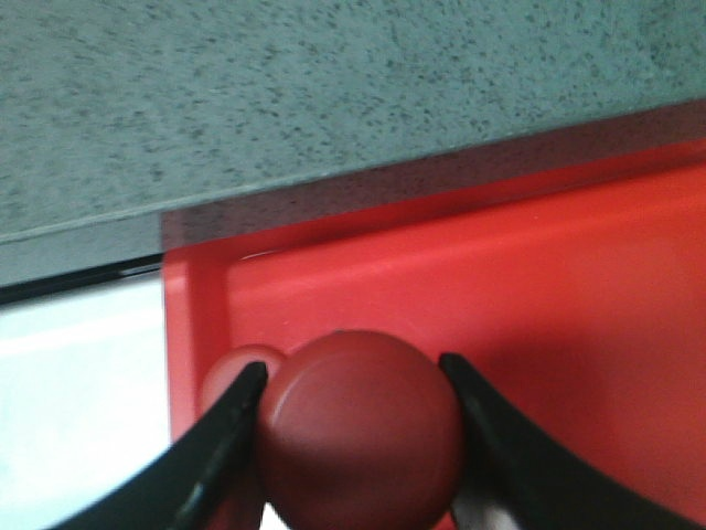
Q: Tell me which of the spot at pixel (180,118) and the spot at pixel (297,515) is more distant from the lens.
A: the spot at pixel (180,118)
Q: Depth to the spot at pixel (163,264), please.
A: about 27.2 cm
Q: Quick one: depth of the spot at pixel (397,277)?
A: about 28.1 cm
